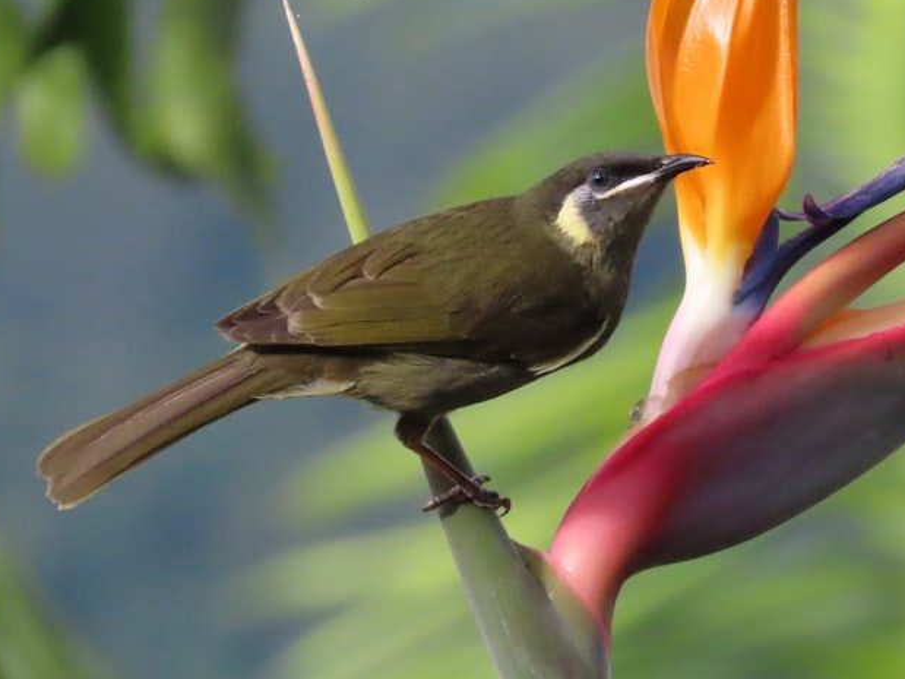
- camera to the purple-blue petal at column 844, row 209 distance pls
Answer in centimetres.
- ~56.7 centimeters
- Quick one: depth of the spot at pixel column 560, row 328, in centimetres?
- ~58.1 centimeters
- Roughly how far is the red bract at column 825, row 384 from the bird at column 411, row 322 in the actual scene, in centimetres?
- ~10.9 centimeters
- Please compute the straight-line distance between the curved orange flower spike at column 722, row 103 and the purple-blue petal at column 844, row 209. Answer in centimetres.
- ~4.7 centimeters
